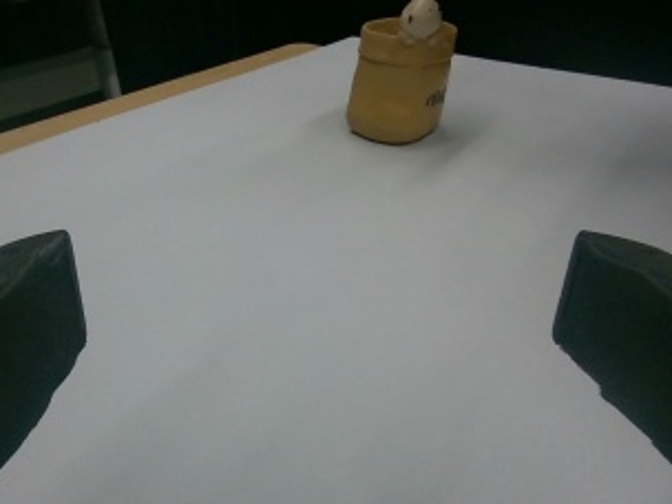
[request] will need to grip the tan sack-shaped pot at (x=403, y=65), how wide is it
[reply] 2.7 in
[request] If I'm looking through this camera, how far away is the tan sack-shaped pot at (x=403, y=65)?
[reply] 13.5 in
